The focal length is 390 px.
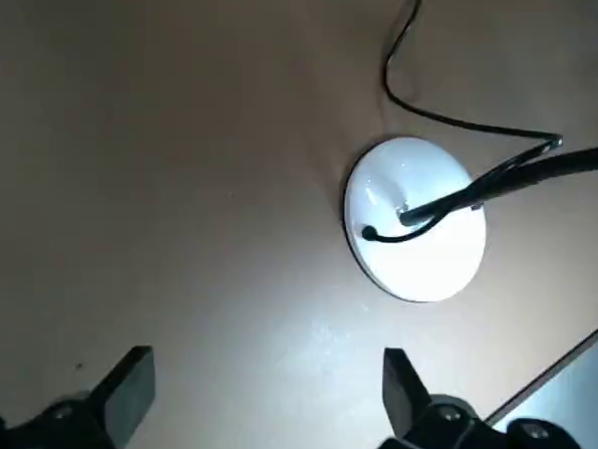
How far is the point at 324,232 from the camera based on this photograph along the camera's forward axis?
30.8cm

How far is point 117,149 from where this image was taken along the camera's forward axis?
0.850 ft

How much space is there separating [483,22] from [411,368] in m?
0.45

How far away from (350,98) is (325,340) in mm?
207

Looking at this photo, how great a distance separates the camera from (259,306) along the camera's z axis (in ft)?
0.90

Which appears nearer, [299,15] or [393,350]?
[393,350]

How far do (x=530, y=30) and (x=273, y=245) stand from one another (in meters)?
0.42

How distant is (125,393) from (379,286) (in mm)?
235

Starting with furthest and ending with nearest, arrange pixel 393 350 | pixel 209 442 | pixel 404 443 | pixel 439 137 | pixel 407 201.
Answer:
pixel 439 137, pixel 407 201, pixel 209 442, pixel 393 350, pixel 404 443

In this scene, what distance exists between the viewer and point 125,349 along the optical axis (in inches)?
9.37

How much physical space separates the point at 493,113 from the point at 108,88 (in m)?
0.37

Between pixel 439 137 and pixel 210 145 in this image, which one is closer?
pixel 210 145

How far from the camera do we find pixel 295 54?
0.33 m

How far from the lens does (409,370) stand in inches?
4.72

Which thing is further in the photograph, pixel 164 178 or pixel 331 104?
pixel 331 104

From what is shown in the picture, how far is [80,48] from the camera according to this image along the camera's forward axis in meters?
0.26

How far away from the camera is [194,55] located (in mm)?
296

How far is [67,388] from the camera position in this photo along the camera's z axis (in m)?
0.22

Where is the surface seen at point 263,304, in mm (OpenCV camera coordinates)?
(-25, 57, 276)

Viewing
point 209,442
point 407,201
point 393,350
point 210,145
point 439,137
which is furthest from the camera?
point 439,137

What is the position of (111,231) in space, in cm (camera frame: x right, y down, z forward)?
(-12.0, 0.4, 24.7)

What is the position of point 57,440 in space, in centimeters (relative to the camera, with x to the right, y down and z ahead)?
(-5.1, 4.6, 8.1)

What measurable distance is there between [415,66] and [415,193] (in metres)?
0.14
